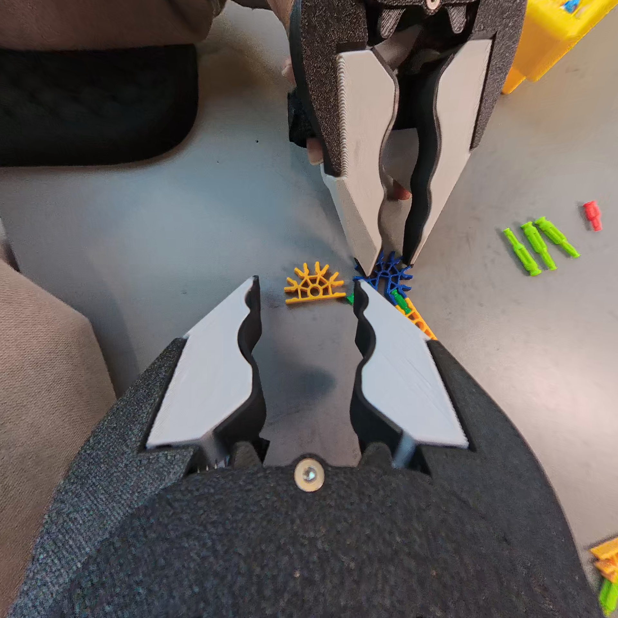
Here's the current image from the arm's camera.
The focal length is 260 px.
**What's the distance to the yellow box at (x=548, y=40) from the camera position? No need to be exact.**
151 millimeters.

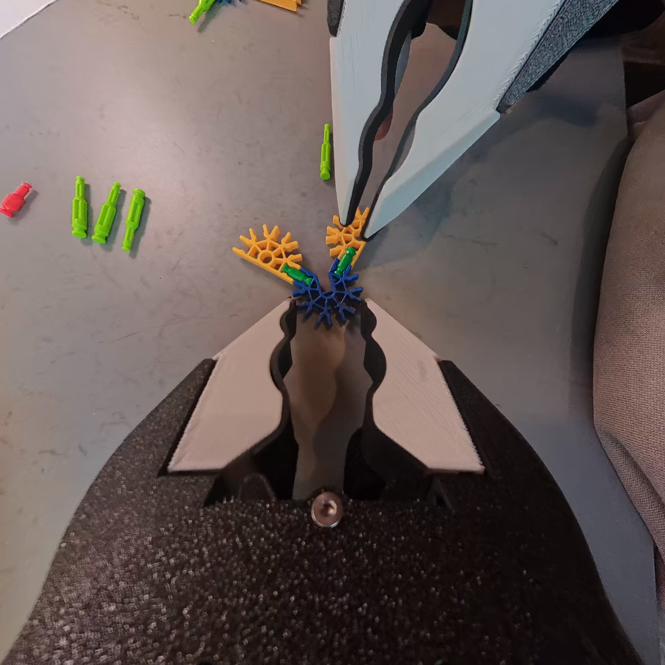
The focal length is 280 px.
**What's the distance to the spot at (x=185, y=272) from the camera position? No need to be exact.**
157 millimeters.

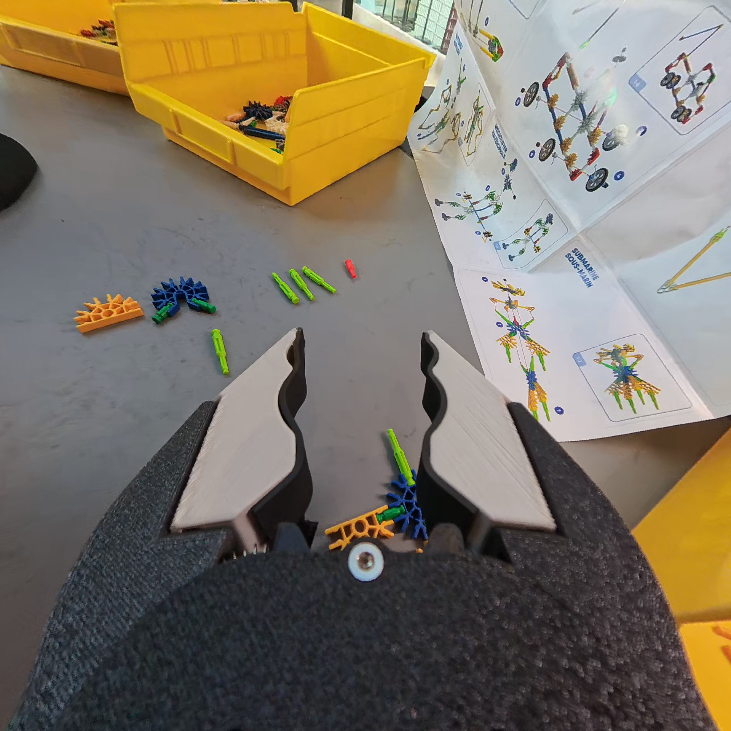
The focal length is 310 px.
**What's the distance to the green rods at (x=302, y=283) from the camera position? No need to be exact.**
264 millimeters.

